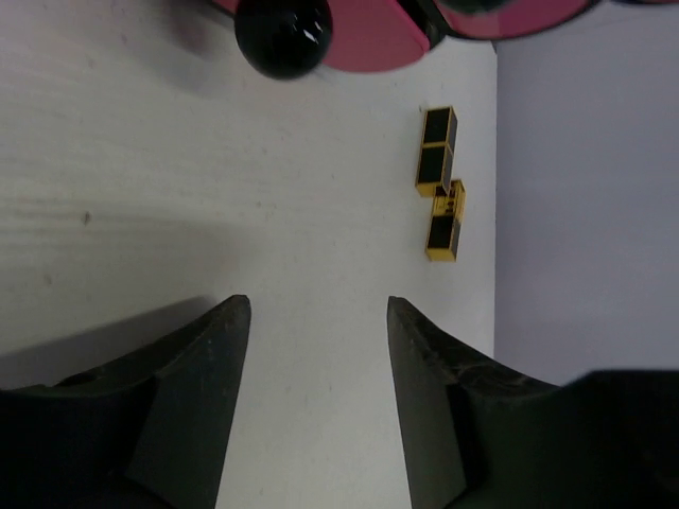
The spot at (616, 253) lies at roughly 66 centimeters from the camera.
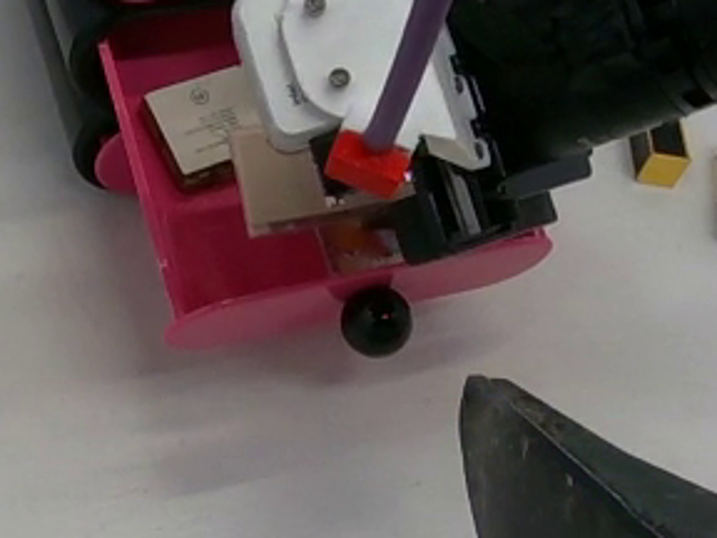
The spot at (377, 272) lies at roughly 41 centimeters from the camera.
